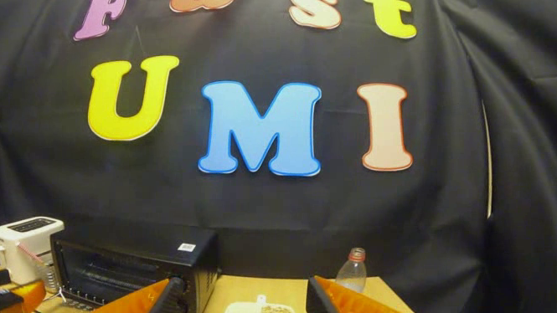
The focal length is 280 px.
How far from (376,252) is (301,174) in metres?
0.357

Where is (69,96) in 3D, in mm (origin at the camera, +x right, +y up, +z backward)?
(-668, 241, -658)

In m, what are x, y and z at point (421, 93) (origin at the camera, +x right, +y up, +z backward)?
(0.468, 0.233, -0.754)

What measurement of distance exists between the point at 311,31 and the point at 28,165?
3.529 ft

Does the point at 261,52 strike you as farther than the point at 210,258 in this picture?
Yes

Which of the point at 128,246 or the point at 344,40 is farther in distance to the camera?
the point at 344,40

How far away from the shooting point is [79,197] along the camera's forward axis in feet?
2.120

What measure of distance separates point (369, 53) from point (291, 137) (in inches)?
16.16

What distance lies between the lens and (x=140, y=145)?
0.676 m

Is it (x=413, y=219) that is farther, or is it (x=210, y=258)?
(x=413, y=219)

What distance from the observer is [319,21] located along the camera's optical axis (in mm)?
747

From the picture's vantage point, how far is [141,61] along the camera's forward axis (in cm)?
68.9

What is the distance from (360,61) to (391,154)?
32.5cm

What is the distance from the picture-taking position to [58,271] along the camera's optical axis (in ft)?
1.195

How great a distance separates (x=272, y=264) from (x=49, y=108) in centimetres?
93.1

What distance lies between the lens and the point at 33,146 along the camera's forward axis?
631 mm

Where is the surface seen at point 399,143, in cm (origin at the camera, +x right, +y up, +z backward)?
(35.7, 4.7, -73.1)

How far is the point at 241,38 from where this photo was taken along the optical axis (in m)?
0.712

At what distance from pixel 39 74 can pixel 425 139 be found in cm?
134.4

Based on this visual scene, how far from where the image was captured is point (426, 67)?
0.767m

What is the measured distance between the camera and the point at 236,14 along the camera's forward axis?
0.720 metres
